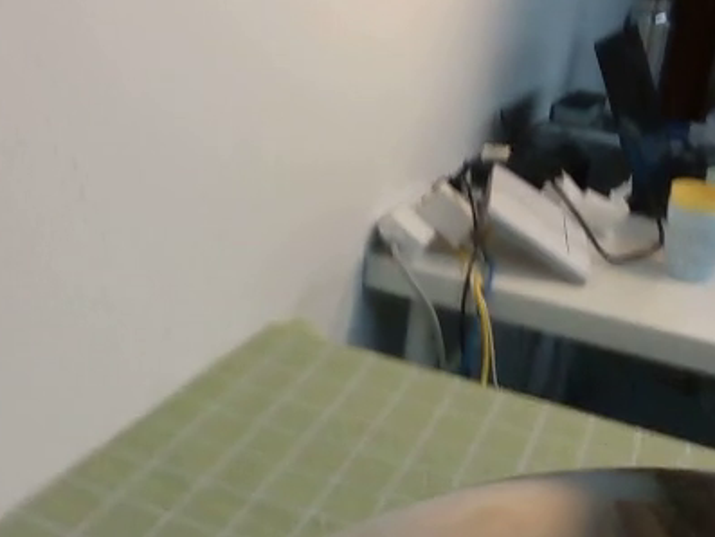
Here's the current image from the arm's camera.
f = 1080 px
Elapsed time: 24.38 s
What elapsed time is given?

The elapsed time is 24.38 s.

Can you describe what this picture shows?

A blurry indoor view shows a green checked surface beside a pale wall, with a white table behind it holding white devices, cables, dark equipment and a light blue container with a yellow top.

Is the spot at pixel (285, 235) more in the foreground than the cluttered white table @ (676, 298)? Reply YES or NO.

YES

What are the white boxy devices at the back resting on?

They are resting on a white table.

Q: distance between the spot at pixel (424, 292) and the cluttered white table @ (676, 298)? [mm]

Roughly 298 millimetres.

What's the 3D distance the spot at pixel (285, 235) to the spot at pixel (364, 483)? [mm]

Around 260 millimetres, point to point.

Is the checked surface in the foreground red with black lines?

No, the checked surface is green with pale lines.

